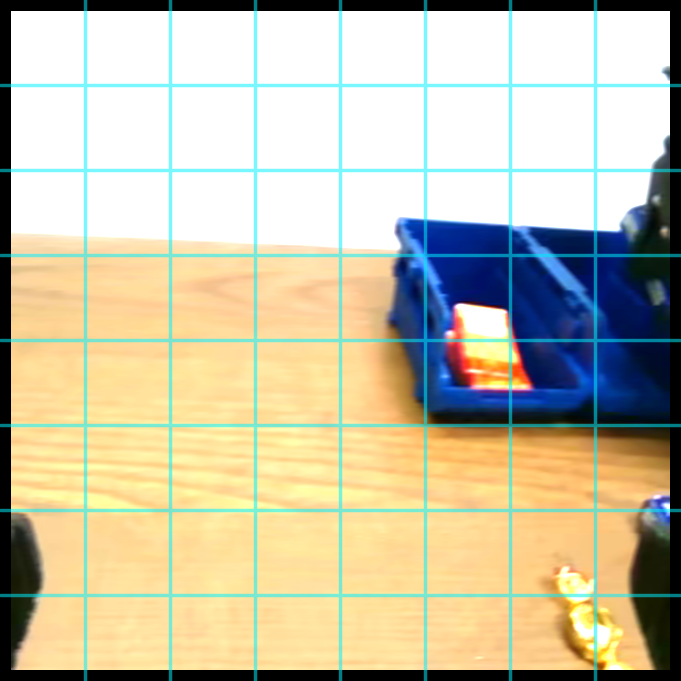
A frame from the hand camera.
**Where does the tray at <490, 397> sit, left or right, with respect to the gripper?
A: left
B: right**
B

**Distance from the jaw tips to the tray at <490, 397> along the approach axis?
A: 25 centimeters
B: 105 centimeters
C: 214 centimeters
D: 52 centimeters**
A

